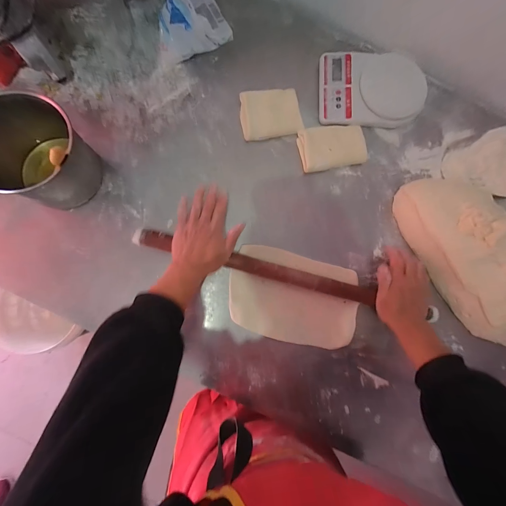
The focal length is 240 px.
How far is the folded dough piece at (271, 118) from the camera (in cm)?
47.5
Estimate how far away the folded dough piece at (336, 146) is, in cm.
48.7
